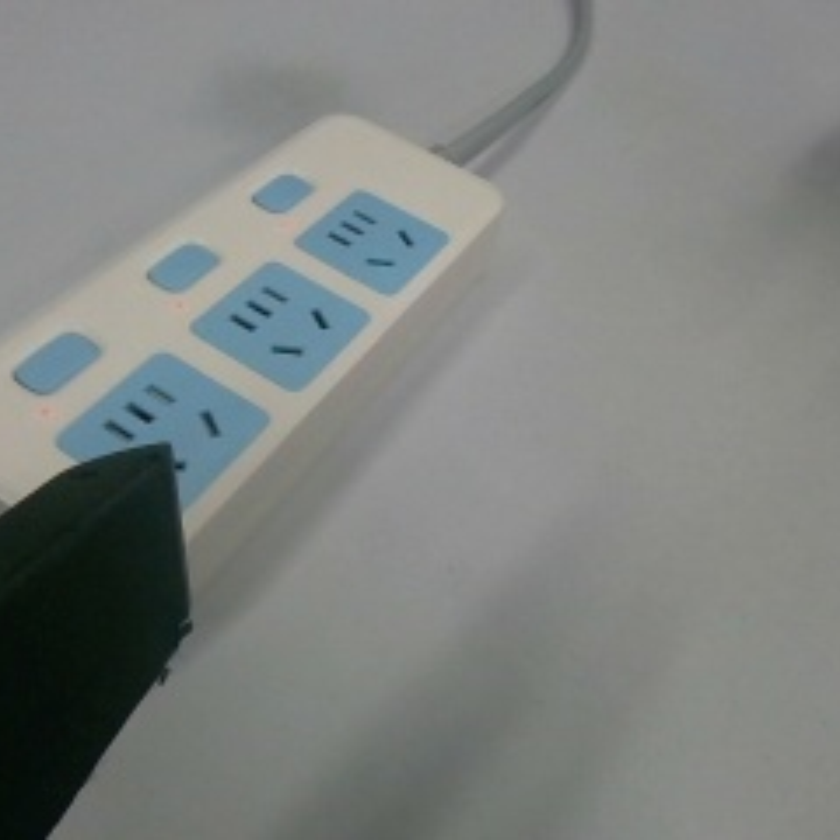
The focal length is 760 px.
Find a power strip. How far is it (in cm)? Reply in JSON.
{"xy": [222, 348], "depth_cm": 18.9}
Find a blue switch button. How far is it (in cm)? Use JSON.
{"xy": [61, 358], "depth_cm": 17.9}
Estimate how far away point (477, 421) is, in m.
0.23
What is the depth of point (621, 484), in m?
0.22
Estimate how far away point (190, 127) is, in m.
0.28
